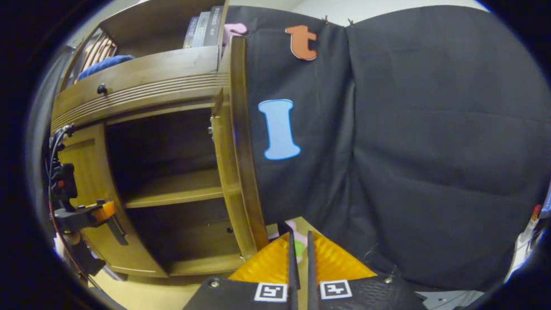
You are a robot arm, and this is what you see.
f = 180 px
Please determine how far apart the spot at <218, 180> and the spot at <219, 58> are. In meters, please. 0.356m
between the spot at <159, 62> and the spot at <218, 180> which is further from camera the spot at <218, 180>
does the spot at <219, 58> sit further than 0.6m away from the lens nope
What's the range from the camera to the spot at <363, 227>, in meters? 1.002m
Estimate depth: the spot at <385, 139>. In meters, please. 0.758m
Give me the range from the camera to the spot at <211, 141>. In meters, please. 0.629m
